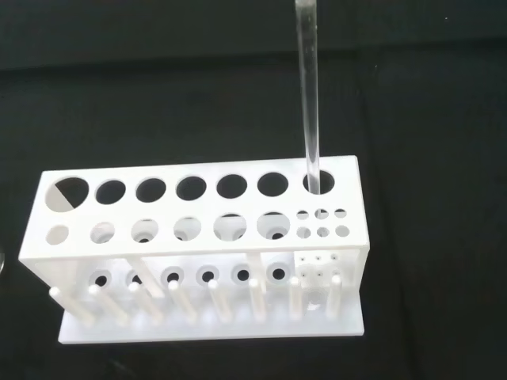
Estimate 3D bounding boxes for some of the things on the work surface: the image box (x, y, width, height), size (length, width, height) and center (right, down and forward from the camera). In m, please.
1. white test tube rack: [19, 156, 350, 188], [0.225, 0.105, 0.087], [-0.037, 0.045, 0.356] m

